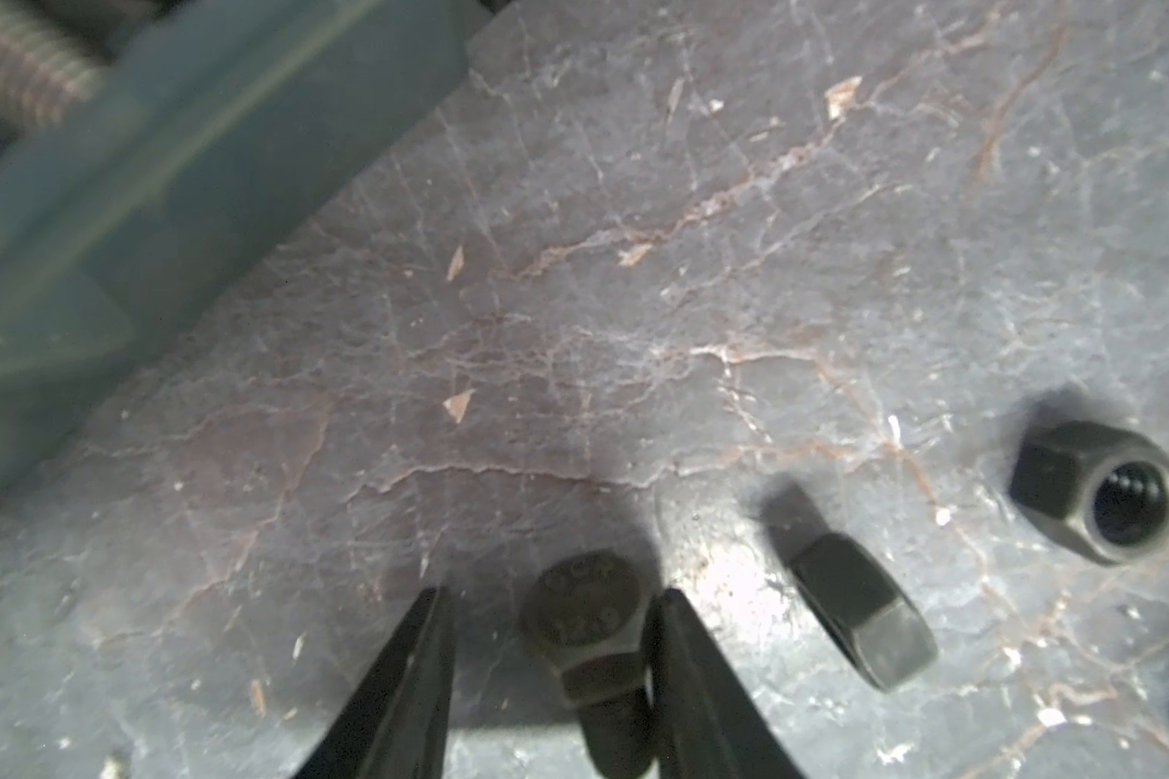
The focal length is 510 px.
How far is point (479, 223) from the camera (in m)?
0.092
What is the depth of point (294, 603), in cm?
9.6
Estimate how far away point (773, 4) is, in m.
0.091
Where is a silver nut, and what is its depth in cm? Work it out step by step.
Position in the image: (1098, 487)
Endpoints: (1079, 553), (1115, 429)
Span in the image = sqrt((1115 - 1079)^2 + (553 - 429)^2) = 129 px
Real span: about 2.2 cm
Depth = focal length * real span / span in the image = 510 * 2.2 / 129 = 8.7 cm
